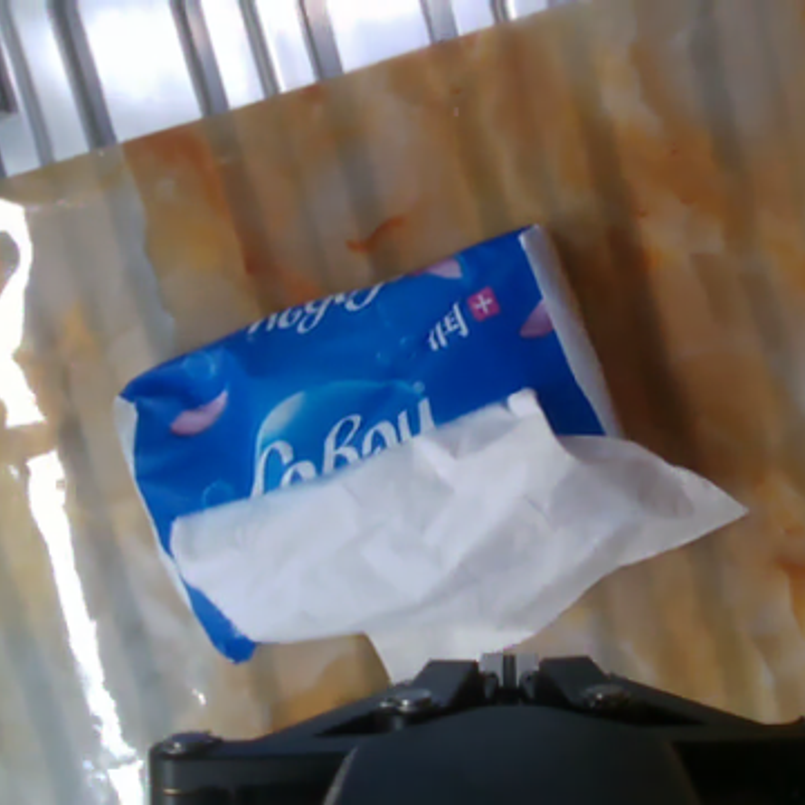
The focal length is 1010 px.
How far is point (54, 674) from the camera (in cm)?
35.9
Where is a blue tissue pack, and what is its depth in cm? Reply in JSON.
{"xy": [383, 358], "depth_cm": 29.5}
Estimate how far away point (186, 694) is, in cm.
35.8
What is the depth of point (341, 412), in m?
0.291
